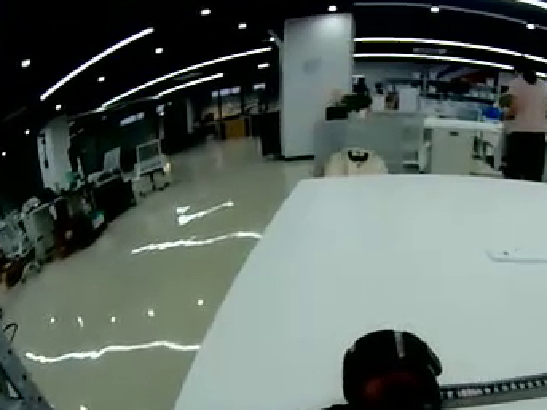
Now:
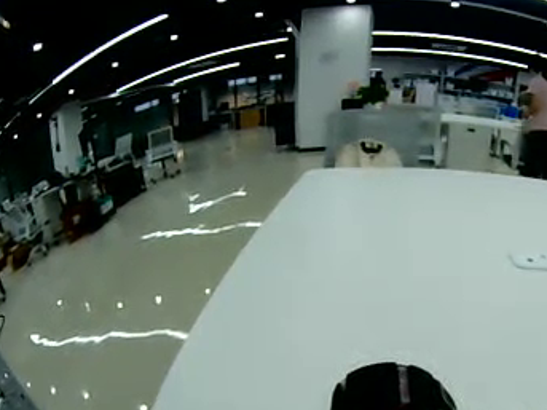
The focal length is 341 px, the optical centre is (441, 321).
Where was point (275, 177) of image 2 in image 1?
[263, 187]
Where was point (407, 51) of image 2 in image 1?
[389, 57]
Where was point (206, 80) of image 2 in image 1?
[190, 92]
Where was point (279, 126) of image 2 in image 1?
[265, 136]
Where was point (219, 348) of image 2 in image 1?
[238, 336]
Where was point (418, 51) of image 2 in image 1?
[400, 56]
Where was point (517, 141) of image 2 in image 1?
[499, 142]
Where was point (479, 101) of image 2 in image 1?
[461, 103]
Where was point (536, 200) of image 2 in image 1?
[517, 199]
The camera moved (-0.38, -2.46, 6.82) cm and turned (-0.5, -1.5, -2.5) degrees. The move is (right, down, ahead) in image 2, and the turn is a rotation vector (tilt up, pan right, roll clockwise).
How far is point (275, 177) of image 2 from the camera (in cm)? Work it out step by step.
Same point in image 1: (263, 187)
Lens distortion: too large to triangulate
Depth by eye: about 352.6 cm
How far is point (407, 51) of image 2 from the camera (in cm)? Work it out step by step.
Same point in image 1: (389, 57)
Lens distortion: too large to triangulate
Depth by eye: about 485.5 cm
